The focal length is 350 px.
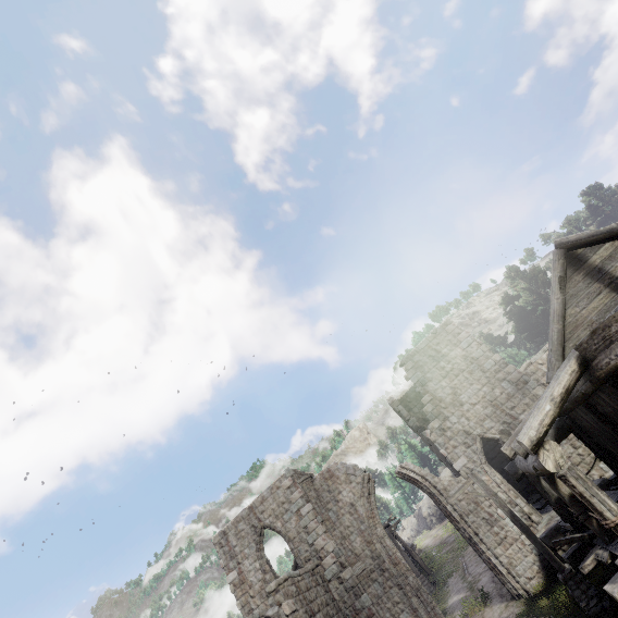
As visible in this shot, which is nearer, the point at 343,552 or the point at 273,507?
the point at 343,552

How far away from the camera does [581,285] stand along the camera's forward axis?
12.7 metres

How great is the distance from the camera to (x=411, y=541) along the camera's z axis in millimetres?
71299

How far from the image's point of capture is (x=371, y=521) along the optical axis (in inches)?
702

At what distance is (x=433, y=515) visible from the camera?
57363mm

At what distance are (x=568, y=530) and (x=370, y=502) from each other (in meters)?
9.15

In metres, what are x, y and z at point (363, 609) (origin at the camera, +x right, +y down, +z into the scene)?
(2.50, 13.77, 16.08)

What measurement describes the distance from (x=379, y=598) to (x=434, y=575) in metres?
16.5

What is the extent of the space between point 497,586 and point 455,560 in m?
11.4

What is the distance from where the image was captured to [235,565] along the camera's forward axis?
62.1ft

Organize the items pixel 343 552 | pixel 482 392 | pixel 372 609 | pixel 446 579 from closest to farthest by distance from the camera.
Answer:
1. pixel 372 609
2. pixel 343 552
3. pixel 482 392
4. pixel 446 579

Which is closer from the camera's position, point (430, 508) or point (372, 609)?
point (372, 609)

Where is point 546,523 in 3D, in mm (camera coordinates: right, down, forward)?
(10341, 9371, 15434)

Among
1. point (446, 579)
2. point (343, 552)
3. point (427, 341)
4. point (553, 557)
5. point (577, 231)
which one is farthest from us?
point (577, 231)

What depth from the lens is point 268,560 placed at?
22321 mm

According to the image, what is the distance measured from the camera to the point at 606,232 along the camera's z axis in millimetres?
11939

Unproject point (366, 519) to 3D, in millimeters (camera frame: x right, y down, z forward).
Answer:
(2904, 10753, 17898)

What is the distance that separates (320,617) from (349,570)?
2898 mm

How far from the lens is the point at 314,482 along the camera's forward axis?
19810 millimetres

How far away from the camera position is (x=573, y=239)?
12.8 m

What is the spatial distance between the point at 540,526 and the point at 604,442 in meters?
7.85

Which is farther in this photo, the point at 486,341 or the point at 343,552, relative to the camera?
the point at 486,341

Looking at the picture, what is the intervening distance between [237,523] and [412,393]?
14.4 m
